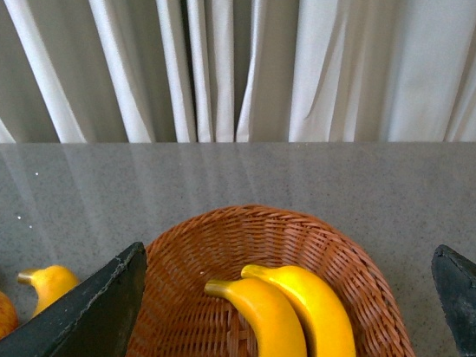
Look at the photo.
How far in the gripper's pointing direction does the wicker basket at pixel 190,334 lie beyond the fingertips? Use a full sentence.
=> The forward offset of the wicker basket at pixel 190,334 from the gripper's fingertips along the tool axis is 127 millimeters.
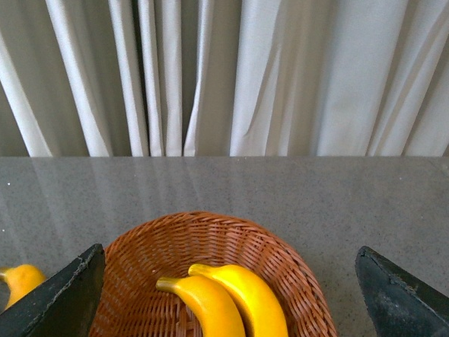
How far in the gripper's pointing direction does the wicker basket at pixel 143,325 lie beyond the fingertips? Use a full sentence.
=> The forward offset of the wicker basket at pixel 143,325 from the gripper's fingertips along the tool axis is 127 millimeters.
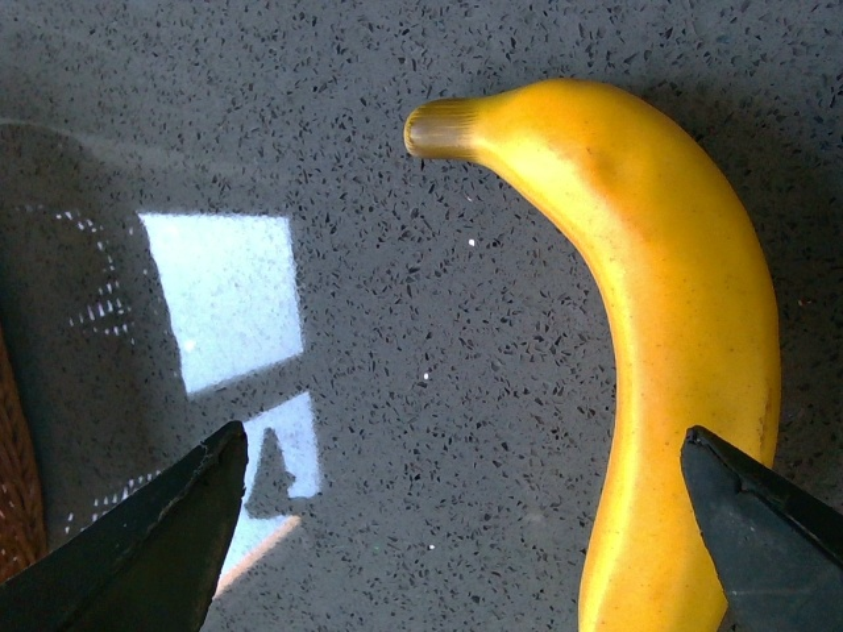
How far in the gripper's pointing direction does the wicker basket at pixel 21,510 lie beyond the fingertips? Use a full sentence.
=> The forward offset of the wicker basket at pixel 21,510 from the gripper's fingertips along the tool axis is 107 millimeters.
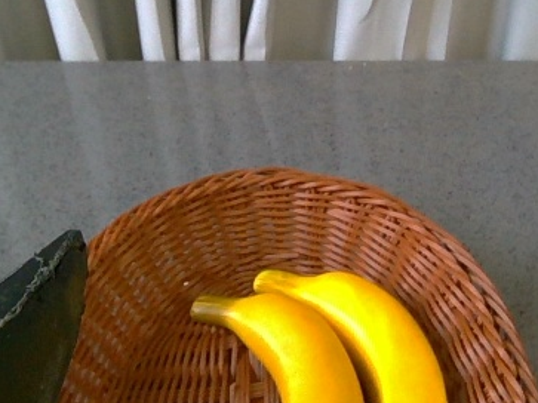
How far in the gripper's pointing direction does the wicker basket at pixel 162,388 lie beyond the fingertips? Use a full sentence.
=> The forward offset of the wicker basket at pixel 162,388 from the gripper's fingertips along the tool axis is 129 millimeters.
